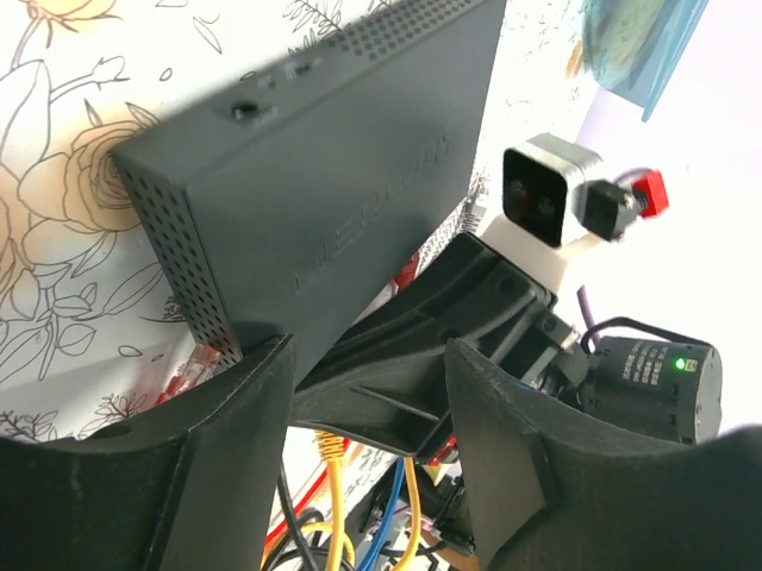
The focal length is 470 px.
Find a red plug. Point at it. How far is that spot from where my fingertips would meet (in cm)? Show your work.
Where the fingertips would meet: pixel (367, 346), depth ≈ 14.9 cm
Red plug: pixel (649, 187), depth ≈ 19.7 cm
Forward = object depth - fingertip depth = 19.7 - 14.9 = 4.8 cm
Right of the fingertips ≈ 12.0 cm
Down from the fingertips ≈ -6.2 cm
Distance = sqrt(forward^2 + right^2 + down^2) = sqrt(4.8^2 + 12.0^2 + (-6.2)^2) = 14.3 cm
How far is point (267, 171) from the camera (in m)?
0.111
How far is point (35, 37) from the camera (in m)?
0.081
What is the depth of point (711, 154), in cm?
62.7
